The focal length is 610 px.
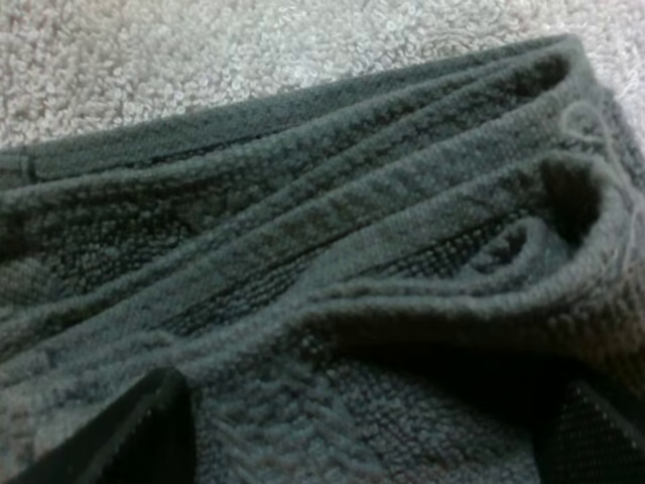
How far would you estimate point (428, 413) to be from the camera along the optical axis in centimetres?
10.2

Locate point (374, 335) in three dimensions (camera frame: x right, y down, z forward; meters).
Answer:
(0.006, 0.013, 0.099)

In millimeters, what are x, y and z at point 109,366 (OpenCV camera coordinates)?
(-38, 19, 104)

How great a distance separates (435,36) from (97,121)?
0.246ft

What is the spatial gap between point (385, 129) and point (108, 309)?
58 millimetres

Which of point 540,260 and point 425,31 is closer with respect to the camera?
point 540,260

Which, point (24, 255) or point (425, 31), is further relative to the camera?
point (425, 31)

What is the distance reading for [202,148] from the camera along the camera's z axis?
114 mm

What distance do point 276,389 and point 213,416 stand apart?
0.036 feet

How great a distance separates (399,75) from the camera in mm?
124

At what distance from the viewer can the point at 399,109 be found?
0.112 meters

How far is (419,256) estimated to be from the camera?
102 mm

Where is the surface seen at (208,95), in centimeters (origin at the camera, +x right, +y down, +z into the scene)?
(-2.7, -3.4, 13.2)

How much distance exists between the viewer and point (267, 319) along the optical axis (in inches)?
4.00

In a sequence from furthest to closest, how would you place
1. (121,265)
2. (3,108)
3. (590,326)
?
1. (3,108)
2. (121,265)
3. (590,326)

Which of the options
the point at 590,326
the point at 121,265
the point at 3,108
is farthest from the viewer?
the point at 3,108

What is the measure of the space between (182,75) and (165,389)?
0.072 m

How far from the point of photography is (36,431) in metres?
0.100

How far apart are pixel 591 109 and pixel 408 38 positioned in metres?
0.044

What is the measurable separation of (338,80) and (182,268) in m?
0.053

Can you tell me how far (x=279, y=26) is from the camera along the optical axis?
0.433ft

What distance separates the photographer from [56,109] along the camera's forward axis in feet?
0.431

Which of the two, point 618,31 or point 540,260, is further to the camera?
point 618,31
